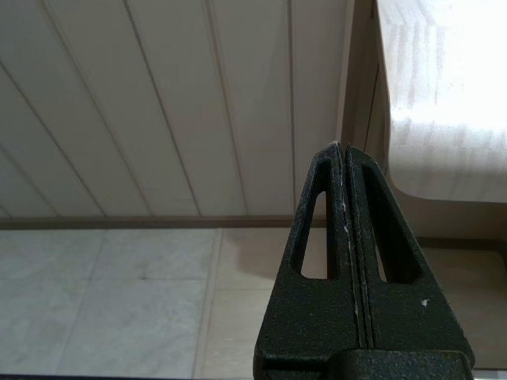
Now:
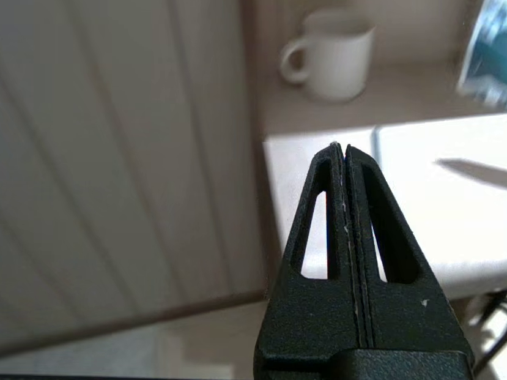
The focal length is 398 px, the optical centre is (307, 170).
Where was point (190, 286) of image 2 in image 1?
[255, 194]
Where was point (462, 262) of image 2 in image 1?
out of view
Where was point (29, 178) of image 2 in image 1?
[111, 32]
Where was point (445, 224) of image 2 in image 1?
out of view
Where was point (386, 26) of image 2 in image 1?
out of view
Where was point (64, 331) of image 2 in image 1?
[132, 216]
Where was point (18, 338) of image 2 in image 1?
[92, 212]
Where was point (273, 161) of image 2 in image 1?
[383, 1]
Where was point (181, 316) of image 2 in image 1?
[241, 226]
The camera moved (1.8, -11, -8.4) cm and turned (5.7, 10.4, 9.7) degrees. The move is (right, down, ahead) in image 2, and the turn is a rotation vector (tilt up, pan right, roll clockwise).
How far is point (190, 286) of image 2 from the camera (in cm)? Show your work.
Same point in image 1: (255, 194)
Lens distortion: small
With the camera's turn undone = (255, 194) rotated by (-5.7, -10.4, -9.7) degrees = (187, 251)
Shift in y = 251 - 286 = -35 px
Pixels from centre = 251 - 170 = 81 px
Depth = (focal length * move down - pixels from centre * move ahead) / shift = (398 * (-11) - 81 * (-8.4)) / (-35) = (-4378 - (-680.4)) / (-35) = -3697.6 / (-35) = 105.6 cm
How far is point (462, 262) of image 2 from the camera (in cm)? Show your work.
Same point in image 1: out of view, so can't triangulate
Depth: about 38.5 cm
